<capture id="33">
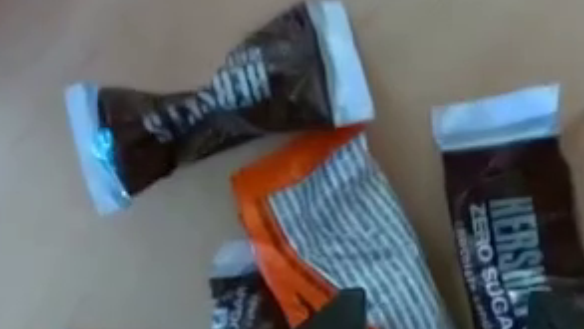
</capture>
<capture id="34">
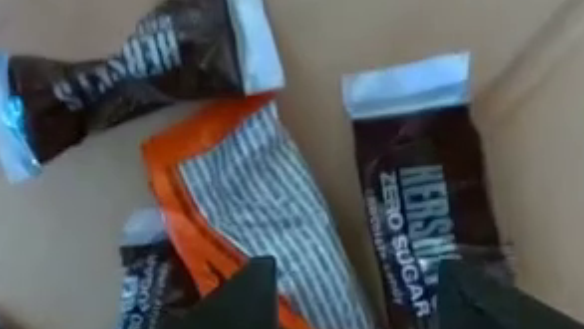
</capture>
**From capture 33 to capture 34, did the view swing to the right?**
yes

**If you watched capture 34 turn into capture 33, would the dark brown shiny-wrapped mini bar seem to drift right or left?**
right

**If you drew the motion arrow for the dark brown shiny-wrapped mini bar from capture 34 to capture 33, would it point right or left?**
right

